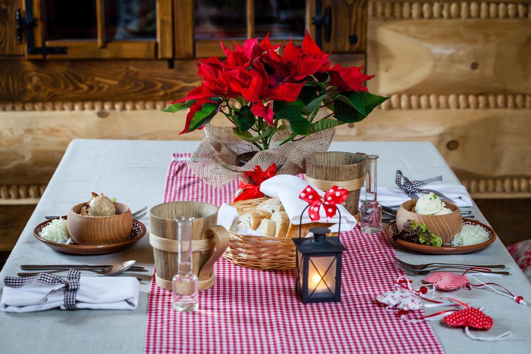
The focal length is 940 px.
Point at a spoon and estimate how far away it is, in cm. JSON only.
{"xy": [101, 272], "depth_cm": 158.6}
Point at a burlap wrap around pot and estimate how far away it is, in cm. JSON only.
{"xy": [231, 145], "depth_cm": 203.5}
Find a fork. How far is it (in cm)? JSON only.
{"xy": [443, 268], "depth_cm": 163.6}
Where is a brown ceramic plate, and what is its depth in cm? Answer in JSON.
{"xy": [93, 248], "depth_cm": 164.1}
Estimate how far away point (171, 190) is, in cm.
205.4
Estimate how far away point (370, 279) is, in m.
1.599
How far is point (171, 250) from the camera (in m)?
1.492
